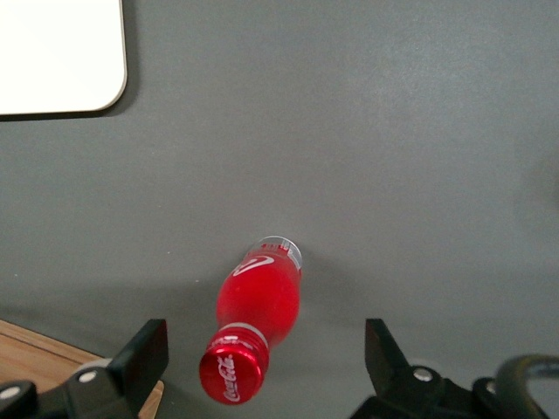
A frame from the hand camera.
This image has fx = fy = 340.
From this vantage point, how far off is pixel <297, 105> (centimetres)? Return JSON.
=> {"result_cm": 30.6}
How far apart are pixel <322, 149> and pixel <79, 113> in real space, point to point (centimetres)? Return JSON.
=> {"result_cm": 23.2}
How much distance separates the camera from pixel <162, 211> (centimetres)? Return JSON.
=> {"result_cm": 32.2}
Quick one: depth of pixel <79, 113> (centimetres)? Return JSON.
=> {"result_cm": 31.6}
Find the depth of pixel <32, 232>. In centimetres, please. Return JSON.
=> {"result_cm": 33.0}
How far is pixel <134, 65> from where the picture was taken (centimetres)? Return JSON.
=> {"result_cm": 30.9}
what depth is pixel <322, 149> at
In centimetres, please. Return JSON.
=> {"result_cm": 30.9}
